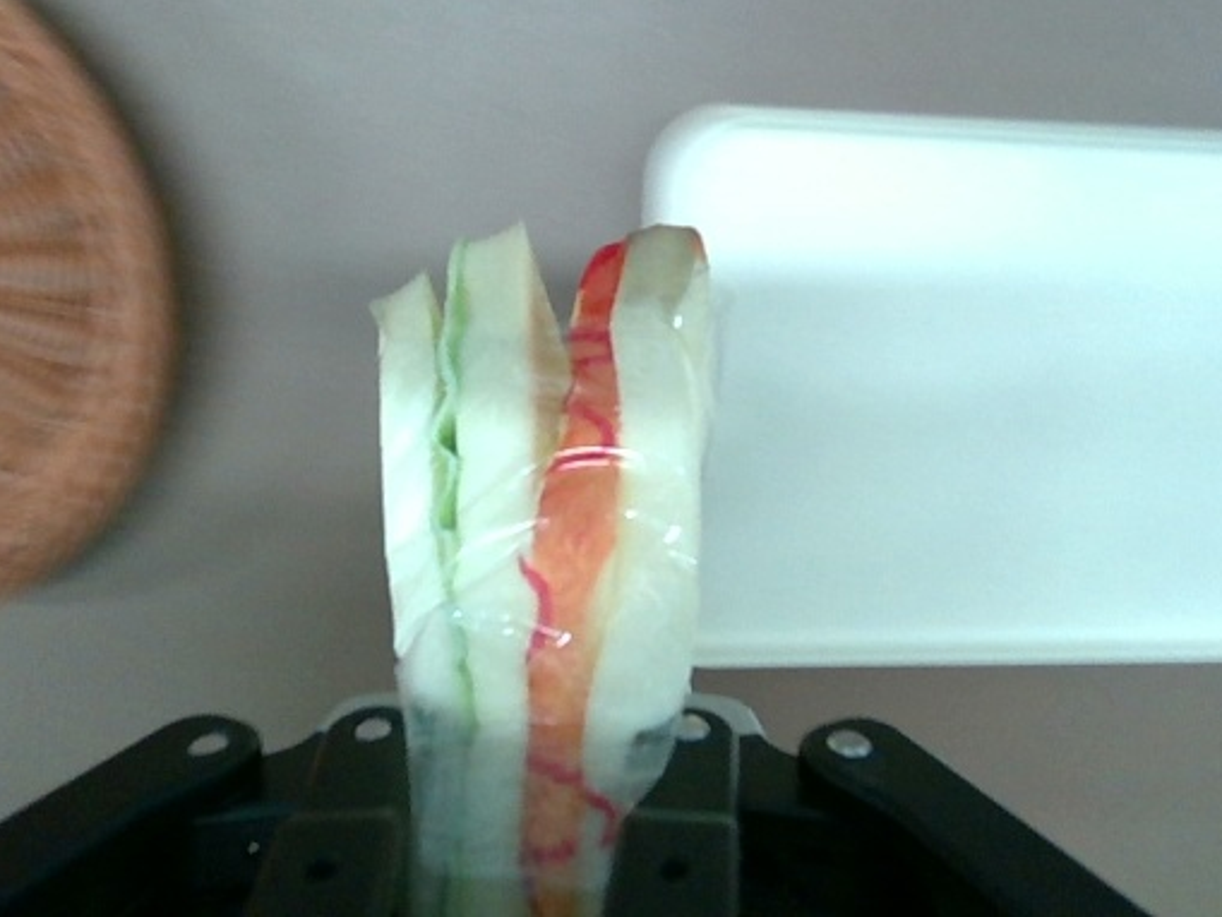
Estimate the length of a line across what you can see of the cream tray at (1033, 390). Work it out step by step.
True span ≈ 27.4 cm
Edge pixels: (1016, 123), (1016, 663)
Span in pixels = 663 - 123 = 540 px
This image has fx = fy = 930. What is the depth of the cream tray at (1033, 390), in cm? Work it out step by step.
Depth = focal length × true span / span in pixels = 930 × 27.4 / 540 = 47.2 cm
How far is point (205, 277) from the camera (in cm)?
39.9
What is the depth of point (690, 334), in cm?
12.6
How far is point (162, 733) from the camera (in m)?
0.11
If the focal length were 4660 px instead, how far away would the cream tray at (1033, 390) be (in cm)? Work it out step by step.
Depth = focal length × true span / span in pixels = 4660 × 27.4 / 540 = 236.5 cm
